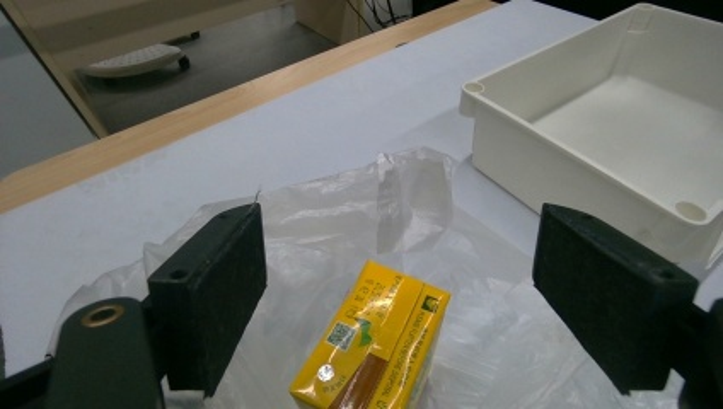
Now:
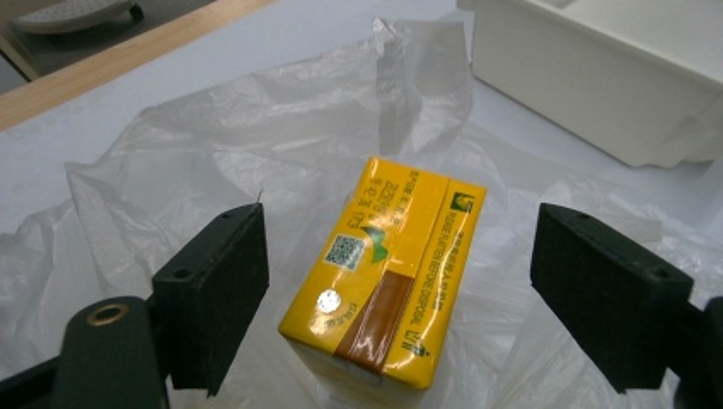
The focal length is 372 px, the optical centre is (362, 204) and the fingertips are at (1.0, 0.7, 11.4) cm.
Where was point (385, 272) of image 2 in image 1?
[368, 354]
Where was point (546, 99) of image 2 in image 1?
[531, 197]
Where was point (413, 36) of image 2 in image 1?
[407, 166]
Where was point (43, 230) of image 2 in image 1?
[113, 286]
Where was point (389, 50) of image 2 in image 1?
[388, 176]
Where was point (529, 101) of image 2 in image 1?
[518, 196]
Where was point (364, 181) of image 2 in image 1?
[360, 280]
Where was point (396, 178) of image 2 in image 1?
[384, 280]
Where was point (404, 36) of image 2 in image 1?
[401, 166]
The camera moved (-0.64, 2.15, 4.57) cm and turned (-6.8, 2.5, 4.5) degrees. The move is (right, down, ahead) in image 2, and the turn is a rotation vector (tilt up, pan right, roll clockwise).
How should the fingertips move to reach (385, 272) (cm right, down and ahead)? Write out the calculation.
Same point in image 1: (368, 354)
Lens distortion: small
With the camera's turn undone = (368, 354) rotated by (6.8, -2.5, -4.5) degrees = (361, 305)
Shift in y = 305 - 272 = 33 px
Pixels from centre = 305 - 204 = 101 px
Depth = (focal length * move down - pixels from centre * move ahead) / shift = (372 * 2.15 - 101 * 4.57) / 33 = (799.8 - 461.57) / 33 = 338.23 / 33 = 10.2 cm
Right of the camera = (x - centre x) * depth / focal length = (385 - 362) * 10.2 / 372 = 0.6 cm
Down from the camera = (y - centre y) * depth / focal length = (272 - 204) * 10.2 / 372 = 1.9 cm
From the fingertips = (right, down, depth) - fingertips = (0.6, 1.9, 10.2) - (1.0, 0.7, 11.4) = (-0.4, 1.2, -1.2) cm
Is that point where the fingertips would close? yes
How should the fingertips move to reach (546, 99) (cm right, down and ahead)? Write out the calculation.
Same point in image 1: (531, 197)
Lens distortion: small
With the camera's turn undone = (531, 197) rotated by (6.8, -2.5, -4.5) degrees = (511, 141)
Shift in y = 141 - 99 = 42 px
Pixels from centre = 141 - 204 = -63 px
Depth = (focal length * move down - pixels from centre * move ahead) / shift = (372 * 2.15 - (-63) * 4.57) / 42 = (799.8 - (-287.91)) / 42 = 1087.71 / 42 = 25.9 cm
Right of the camera: about 12.9 cm
Down from the camera: about -7.4 cm
From the fingertips = (right, down, depth) - fingertips = (12.9, -7.4, 25.9) - (1.0, 0.7, 11.4) = (11.9, -8.1, 14.5) cm
Is that point where the fingertips would close? no
